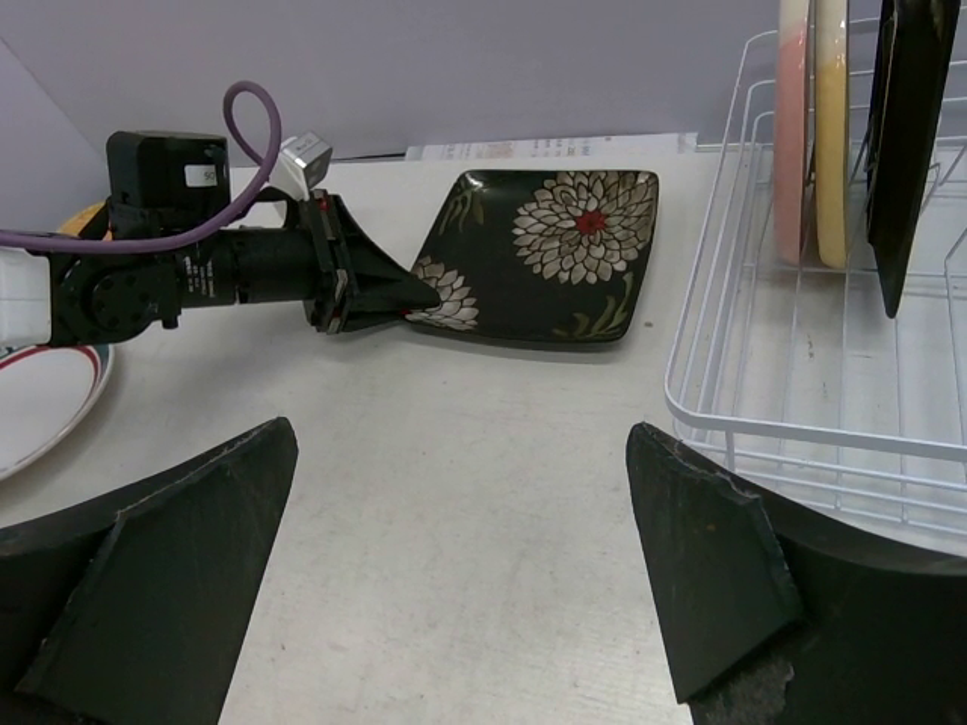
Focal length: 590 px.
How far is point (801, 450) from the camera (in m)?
0.367
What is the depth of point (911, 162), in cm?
30.7
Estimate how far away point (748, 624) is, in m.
0.084
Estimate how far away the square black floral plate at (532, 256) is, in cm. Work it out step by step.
True size ≈ 19.7 cm
Edges: (423, 247), (646, 260)
Size in pixels = √((646 − 423)² + (260 − 247)²) = 223 px
Distance from the camera = focal length × true size / size in pixels = 590 × 19.7 / 223 = 52.1 cm
